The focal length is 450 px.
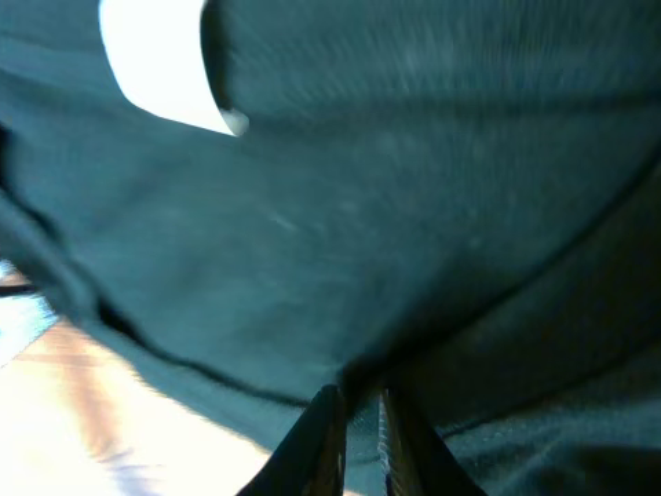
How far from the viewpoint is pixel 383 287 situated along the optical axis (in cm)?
12.9

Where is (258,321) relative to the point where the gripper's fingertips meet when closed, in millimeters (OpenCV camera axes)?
(-32, -8, 71)

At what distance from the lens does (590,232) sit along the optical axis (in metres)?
0.094

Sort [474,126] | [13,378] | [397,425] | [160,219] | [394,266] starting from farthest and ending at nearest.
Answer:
[13,378] > [160,219] > [394,266] > [474,126] > [397,425]

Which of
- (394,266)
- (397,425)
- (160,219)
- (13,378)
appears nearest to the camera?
(397,425)

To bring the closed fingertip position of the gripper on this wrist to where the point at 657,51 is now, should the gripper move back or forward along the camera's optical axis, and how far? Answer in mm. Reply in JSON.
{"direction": "back", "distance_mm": 21}

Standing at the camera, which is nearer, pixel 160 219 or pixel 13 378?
pixel 160 219

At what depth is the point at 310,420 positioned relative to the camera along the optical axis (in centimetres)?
7.5

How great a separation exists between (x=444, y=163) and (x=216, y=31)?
7.1cm

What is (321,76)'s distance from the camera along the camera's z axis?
0.364 ft

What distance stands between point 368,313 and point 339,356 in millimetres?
23

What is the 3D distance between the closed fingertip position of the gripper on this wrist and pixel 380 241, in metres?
0.048

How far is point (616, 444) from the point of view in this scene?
0.111m

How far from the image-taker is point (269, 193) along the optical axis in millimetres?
139

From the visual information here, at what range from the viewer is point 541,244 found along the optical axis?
0.100 m

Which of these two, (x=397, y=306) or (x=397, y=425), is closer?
(x=397, y=425)

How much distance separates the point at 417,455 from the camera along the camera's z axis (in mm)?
62

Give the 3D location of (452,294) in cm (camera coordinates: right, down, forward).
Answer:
(3.3, 1.2, 11.8)

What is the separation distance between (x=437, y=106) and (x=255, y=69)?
5.2cm

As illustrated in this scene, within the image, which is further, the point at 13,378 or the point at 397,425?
the point at 13,378

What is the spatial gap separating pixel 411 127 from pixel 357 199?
0.087 feet

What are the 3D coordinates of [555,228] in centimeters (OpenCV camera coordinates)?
(5.1, -0.5, 9.7)

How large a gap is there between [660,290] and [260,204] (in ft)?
0.356

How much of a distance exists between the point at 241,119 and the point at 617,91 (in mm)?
95

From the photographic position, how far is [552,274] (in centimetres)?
10.1

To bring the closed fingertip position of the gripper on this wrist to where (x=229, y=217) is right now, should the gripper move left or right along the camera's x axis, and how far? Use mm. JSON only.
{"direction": "left", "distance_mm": 40}

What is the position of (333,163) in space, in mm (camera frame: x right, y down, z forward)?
(1, -23, 123)
